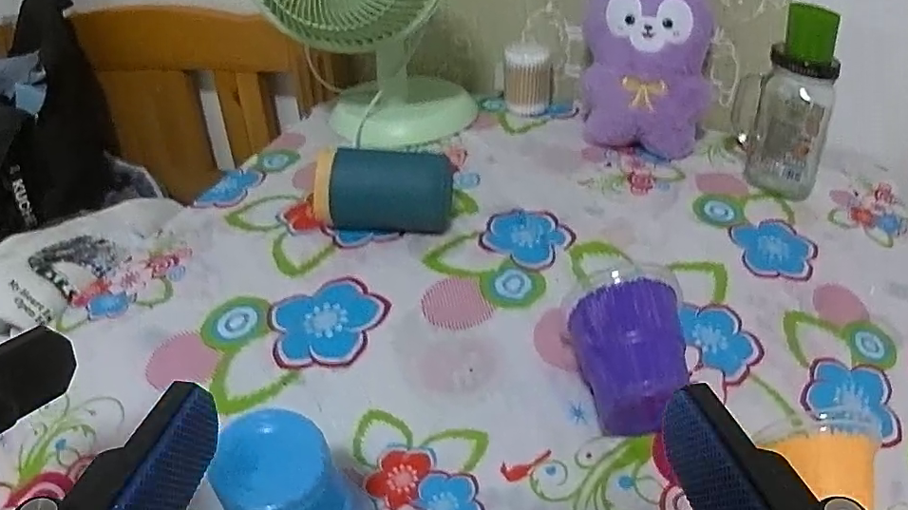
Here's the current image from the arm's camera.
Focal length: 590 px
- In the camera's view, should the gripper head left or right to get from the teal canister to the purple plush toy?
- right
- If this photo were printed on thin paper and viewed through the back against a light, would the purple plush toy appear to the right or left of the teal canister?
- left
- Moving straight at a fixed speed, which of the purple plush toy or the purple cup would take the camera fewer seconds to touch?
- the purple cup
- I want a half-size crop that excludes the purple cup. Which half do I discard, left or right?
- right
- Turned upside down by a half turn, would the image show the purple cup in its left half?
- yes
